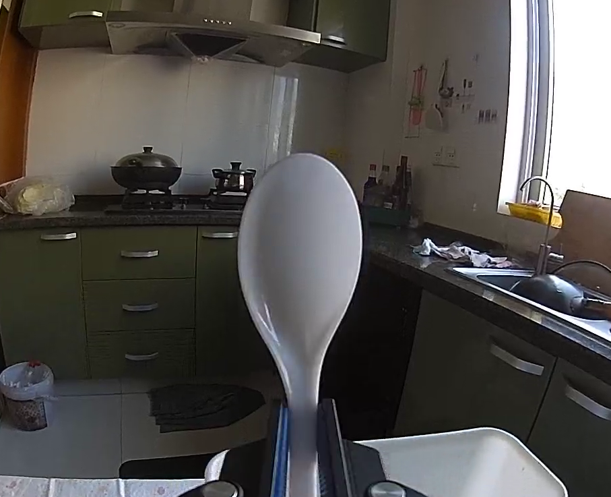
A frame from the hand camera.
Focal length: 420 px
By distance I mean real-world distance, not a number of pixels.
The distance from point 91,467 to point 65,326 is 0.61 m.
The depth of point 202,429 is 1.49 m.
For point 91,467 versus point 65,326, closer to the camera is point 91,467.
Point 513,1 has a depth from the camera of 1.28 m.
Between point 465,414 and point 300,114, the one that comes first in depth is point 465,414.
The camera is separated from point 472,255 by 1.10 m.
